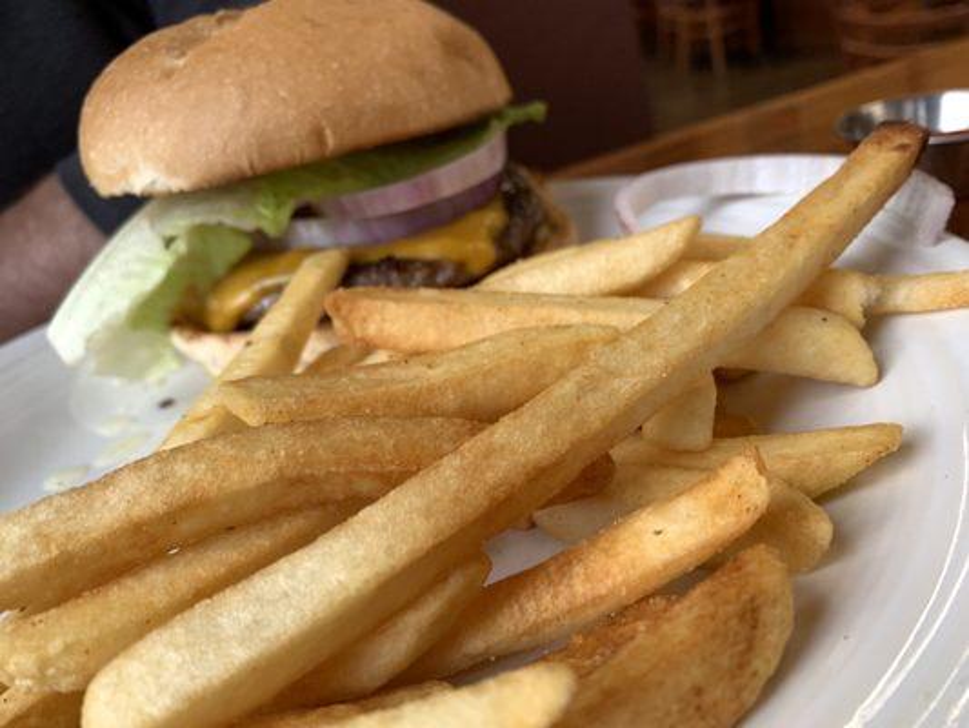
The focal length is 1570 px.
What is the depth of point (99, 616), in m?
0.251
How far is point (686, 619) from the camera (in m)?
0.246
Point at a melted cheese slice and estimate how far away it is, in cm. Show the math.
Position in the image: (417, 246)
Edge pixels: (206, 301), (504, 224)
Span in pixels = √((504 - 206)² + (301 - 224)²) = 308 px
Physical span ≈ 7.7 cm
Distance from the camera = focal length · physical span / span in pixels = 1570 · 7.7 / 308 = 39.2 cm
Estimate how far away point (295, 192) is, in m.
0.388
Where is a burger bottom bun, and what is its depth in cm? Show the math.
Position in the image: (324, 333)
Edge pixels: (189, 359), (575, 228)
Span in pixels = √((575 - 189)² + (359 - 228)²) = 408 px
Physical span ≈ 10.3 cm
Distance from the camera = focal length · physical span / span in pixels = 1570 · 10.3 / 408 = 39.6 cm
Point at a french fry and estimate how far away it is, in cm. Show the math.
Position in the image: (529, 310)
Edge pixels: (328, 304), (868, 348)
Span in pixels = √((868 - 328)² + (348 - 304)²) = 542 px
Physical span ≈ 10.4 cm
Distance from the camera = focal length · physical span / span in pixels = 1570 · 10.4 / 542 = 30.1 cm
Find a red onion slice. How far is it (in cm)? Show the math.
Position in the image: (388, 222)
Edge pixels: (286, 242), (497, 192)
Span in pixels = √((497 - 286)² + (242 - 192)²) = 217 px
Physical span ≈ 5.5 cm
Distance from the camera = focal length · physical span / span in pixels = 1570 · 5.5 / 217 = 39.8 cm
